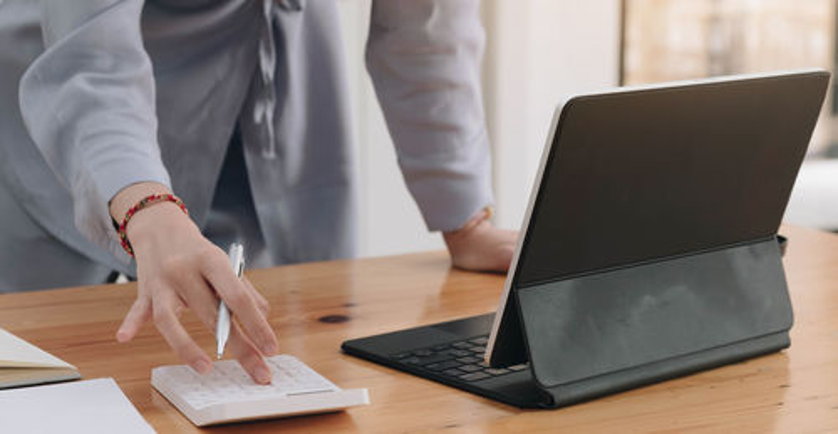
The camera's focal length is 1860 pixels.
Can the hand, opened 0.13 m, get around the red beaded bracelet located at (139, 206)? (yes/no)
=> Yes
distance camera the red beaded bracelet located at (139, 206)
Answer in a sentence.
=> It's about 1.58 m away.
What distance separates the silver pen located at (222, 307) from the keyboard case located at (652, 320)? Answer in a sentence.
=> My estimate is 0.35 m.
